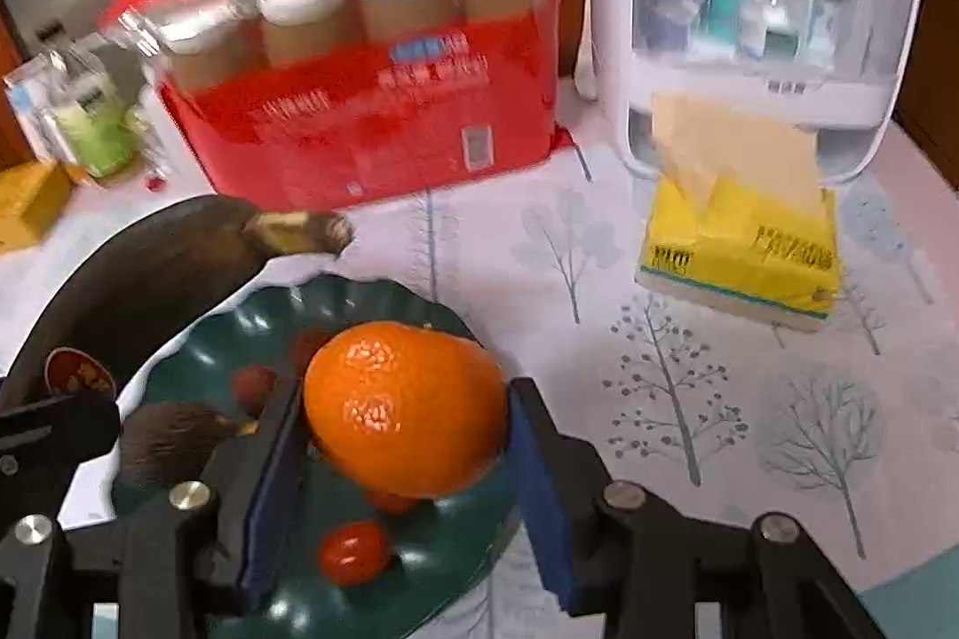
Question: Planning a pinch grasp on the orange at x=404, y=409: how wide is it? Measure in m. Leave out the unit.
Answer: 0.044

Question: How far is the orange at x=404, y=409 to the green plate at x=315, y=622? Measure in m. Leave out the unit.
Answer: 0.190

